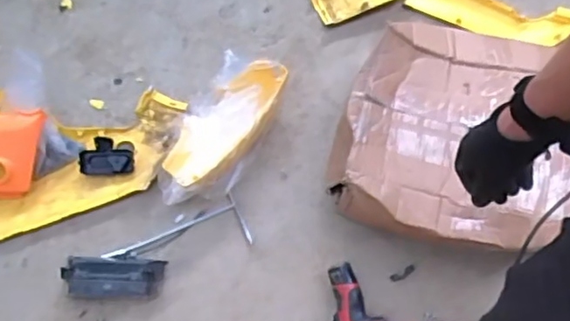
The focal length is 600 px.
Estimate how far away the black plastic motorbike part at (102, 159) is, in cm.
126.7
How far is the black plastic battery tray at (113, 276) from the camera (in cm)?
117.6
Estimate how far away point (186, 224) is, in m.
1.209
